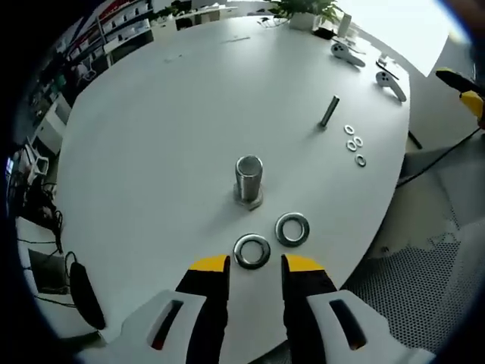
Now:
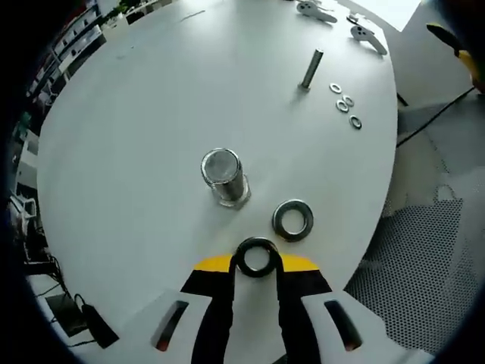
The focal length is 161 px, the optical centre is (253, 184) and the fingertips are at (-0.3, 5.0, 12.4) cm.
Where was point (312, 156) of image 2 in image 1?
[317, 182]
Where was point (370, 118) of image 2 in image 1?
[375, 159]
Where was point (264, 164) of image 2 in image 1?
[275, 179]
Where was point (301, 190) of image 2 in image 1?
[304, 206]
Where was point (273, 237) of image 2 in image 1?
[272, 240]
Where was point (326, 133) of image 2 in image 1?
[333, 166]
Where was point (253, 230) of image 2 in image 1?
[257, 230]
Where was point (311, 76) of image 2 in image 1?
[328, 117]
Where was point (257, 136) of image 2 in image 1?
[276, 158]
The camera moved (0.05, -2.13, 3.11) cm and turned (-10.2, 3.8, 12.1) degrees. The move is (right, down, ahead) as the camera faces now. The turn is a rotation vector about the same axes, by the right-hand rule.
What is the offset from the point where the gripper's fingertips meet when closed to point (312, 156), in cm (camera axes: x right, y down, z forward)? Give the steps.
In image 1: (317, 182)
Lens distortion: small
Without the rotation = (317, 182) rotated by (10.2, -3.8, -12.1) degrees = (302, 141)
Disparity in y = 141 - 156 = -15 px
Pixels from centre = 141 - 184 = -43 px
Depth = (focal length * move down - pixels from centre * move ahead) / disparity = (161 * (-2.13) - (-43) * 3.11) / (-15) = (-342.93 - (-133.73)) / (-15) = -209.2 / (-15) = 13.9 cm
Right of the camera ~ 5.4 cm
Down from the camera ~ -2.6 cm
Offset = (right, down, depth) - fingertips = (5.4, -2.6, 13.9) - (-0.3, 5.0, 12.4) = (5.7, -7.6, 1.5) cm
If I closed now, would that point be between the fingertips? no
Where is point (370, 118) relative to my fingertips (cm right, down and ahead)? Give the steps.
In image 1: (375, 159)
Lens distortion: too large to triangulate
Depth ~ 16.7 cm
Right of the camera ~ 16.3 cm
Down from the camera ~ -9.3 cm
Offset = (right, down, depth) - fingertips = (16.3, -9.3, 16.7) - (-0.3, 5.0, 12.4) = (16.6, -14.3, 4.3) cm
If I closed now, would that point be between the fingertips? no
